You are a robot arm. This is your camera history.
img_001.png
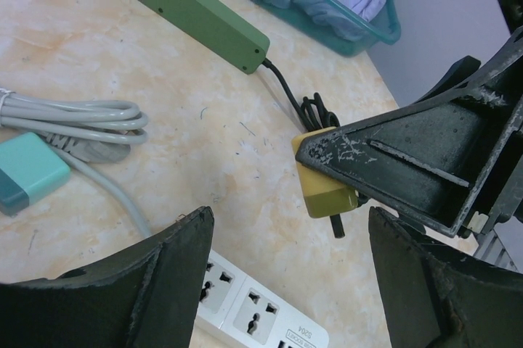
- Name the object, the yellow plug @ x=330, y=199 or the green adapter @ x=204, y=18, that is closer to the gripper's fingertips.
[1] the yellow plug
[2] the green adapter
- 1
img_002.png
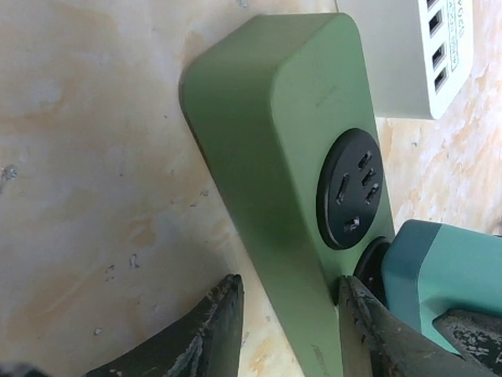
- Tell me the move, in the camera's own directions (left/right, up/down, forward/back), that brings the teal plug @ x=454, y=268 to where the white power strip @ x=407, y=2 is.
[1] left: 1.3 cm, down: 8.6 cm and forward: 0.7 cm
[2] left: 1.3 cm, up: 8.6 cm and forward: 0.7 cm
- 2
